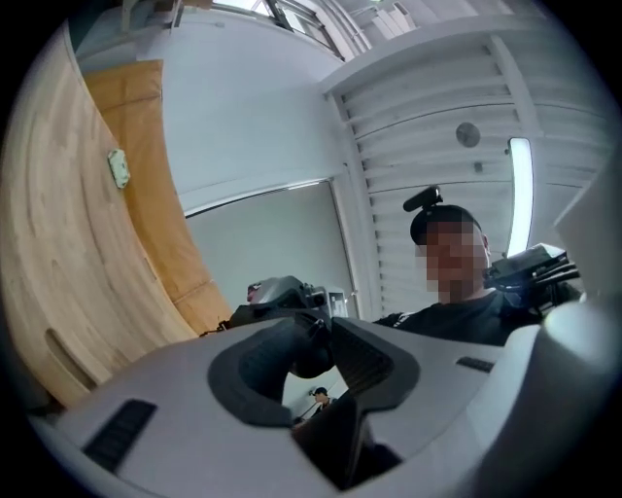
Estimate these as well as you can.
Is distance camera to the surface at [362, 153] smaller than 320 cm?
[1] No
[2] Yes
[2] Yes
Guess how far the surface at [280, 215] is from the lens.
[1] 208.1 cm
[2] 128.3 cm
[2] 128.3 cm
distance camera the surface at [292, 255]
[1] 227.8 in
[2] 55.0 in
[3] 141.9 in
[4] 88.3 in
[2] 55.0 in
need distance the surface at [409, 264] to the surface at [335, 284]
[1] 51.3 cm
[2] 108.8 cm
[2] 108.8 cm
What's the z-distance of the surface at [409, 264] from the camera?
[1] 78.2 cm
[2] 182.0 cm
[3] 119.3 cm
[2] 182.0 cm
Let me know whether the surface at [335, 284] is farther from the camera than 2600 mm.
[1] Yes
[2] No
[2] No
